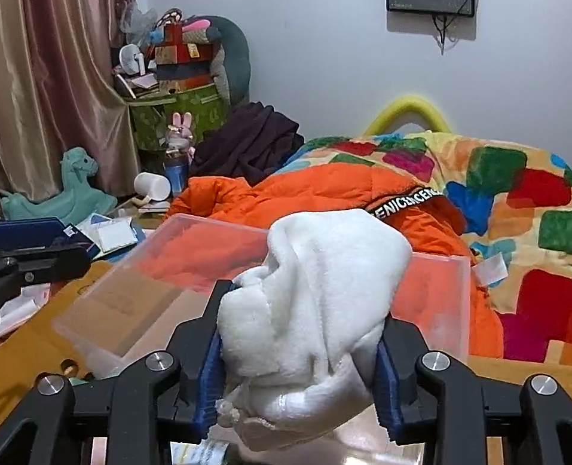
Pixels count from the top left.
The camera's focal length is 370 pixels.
**What's the depth to the patchwork bed at (539, 210)?**
The depth is 62 cm.

**I'd like to know the distance between the white fluffy cloth at (324, 282) and the dark bottle at (234, 464).**
They're about 14 cm apart.

**distance from camera to the bin at (156, 282)?**
32 cm, roughly.

**From the camera's point of view, is the dark bottle at (234, 464) more than 10 cm away?**
Yes.

**What depth does the camera see the surface at (484, 121) at?**
Roughly 149 cm.

**What's the camera depth reading for the surface at (404, 349)?**
9 cm or so.

